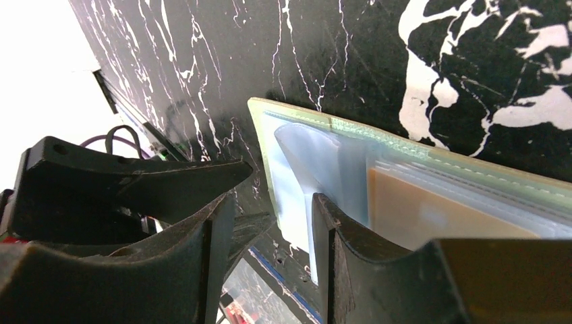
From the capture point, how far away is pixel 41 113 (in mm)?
530

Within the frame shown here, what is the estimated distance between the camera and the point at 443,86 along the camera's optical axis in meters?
0.086

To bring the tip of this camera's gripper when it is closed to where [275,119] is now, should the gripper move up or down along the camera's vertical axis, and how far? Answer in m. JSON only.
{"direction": "up", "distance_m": 0.041}

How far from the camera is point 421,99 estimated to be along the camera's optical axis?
9.3 centimetres

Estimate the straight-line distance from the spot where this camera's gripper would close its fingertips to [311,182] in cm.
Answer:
2.2

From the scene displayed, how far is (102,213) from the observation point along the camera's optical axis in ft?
0.570

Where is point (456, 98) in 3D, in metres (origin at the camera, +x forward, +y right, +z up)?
(0.085, 0.050, 0.020)

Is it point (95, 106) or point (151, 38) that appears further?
point (95, 106)

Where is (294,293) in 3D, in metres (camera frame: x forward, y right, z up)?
(0.302, 0.008, -0.133)

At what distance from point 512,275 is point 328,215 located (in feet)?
0.249

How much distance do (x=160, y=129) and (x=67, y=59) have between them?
291mm

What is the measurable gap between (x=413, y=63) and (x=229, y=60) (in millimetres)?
113

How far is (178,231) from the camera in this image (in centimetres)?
9.2

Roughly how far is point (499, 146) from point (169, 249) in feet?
0.312

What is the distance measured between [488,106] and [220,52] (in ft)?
0.474

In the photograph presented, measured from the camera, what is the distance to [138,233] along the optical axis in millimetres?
189

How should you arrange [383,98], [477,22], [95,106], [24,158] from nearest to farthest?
[477,22]
[383,98]
[24,158]
[95,106]

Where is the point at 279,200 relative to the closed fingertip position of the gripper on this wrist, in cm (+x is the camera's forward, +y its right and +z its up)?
(4.1, 0.3, -0.5)

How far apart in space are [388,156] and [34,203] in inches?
6.52

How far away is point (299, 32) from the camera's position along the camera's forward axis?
11.9 centimetres

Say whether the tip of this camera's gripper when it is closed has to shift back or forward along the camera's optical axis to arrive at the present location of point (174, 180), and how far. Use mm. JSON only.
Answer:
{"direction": "forward", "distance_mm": 40}

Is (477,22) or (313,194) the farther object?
(313,194)

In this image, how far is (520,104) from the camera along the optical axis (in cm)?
7.4

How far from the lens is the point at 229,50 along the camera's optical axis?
16.6 centimetres

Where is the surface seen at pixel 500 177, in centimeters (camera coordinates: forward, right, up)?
(8.2, 6.1, -0.3)

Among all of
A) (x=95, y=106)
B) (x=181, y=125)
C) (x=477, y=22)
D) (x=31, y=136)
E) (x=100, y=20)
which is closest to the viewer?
(x=477, y=22)

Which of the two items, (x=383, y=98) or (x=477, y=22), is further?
(x=383, y=98)
